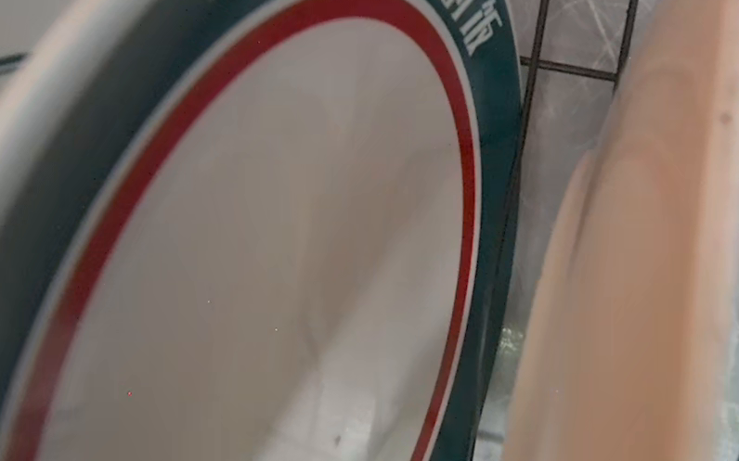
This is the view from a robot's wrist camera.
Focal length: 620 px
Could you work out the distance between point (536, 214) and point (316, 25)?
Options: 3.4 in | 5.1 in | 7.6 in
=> 5.1 in
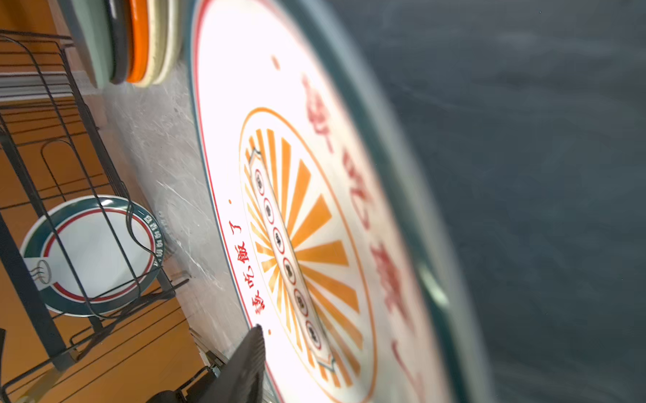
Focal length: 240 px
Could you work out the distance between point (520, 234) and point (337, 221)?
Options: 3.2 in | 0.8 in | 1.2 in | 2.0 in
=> 2.0 in
